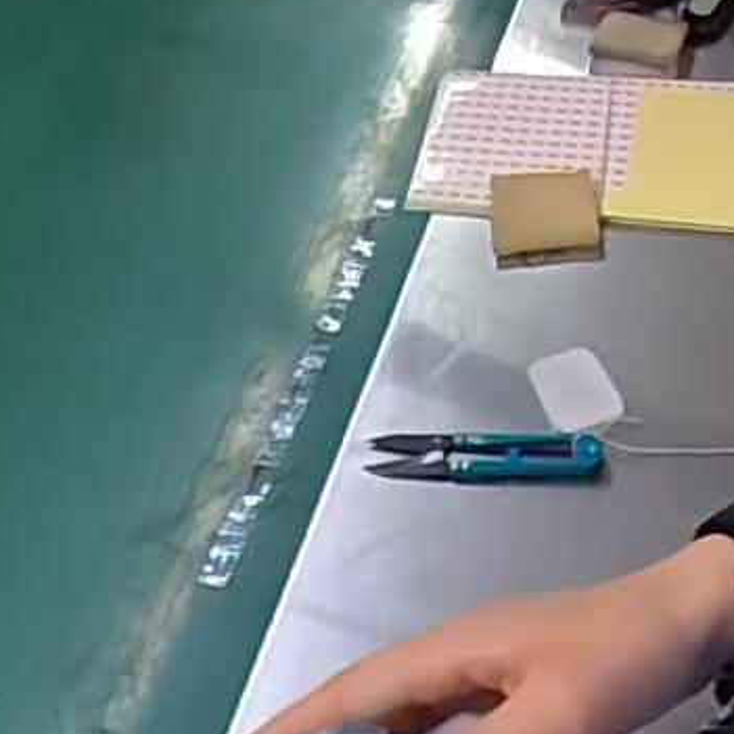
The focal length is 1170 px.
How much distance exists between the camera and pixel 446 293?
0.61 meters

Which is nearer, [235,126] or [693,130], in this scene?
[693,130]

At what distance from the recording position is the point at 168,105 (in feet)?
2.65

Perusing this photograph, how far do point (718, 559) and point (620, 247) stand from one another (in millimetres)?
282

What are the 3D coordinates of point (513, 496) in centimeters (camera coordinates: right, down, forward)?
(6.7, 5.9, 53.4)

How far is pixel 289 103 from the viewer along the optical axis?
0.79 meters

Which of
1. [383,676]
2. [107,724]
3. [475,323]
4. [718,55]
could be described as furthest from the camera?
[718,55]

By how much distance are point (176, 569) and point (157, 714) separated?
6.6 centimetres

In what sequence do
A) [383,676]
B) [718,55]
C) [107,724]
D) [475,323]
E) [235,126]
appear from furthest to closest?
[235,126], [718,55], [475,323], [107,724], [383,676]

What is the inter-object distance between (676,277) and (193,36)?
40.2 centimetres

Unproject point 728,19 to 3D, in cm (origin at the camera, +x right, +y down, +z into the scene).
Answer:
(23.0, -22.2, 70.8)

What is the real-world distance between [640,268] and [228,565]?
0.26m

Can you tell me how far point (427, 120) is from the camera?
0.70 meters

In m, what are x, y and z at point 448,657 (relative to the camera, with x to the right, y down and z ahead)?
(0.026, 0.088, 0.362)

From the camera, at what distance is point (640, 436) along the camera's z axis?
0.53m

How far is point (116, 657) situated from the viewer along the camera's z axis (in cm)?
54.4

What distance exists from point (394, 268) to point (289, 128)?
0.591 feet

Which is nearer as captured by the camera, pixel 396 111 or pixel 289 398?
pixel 289 398

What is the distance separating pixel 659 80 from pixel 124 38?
378mm

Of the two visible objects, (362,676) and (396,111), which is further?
(396,111)

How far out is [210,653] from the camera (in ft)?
1.75

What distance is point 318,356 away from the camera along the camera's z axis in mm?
625

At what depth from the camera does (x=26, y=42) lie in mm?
836
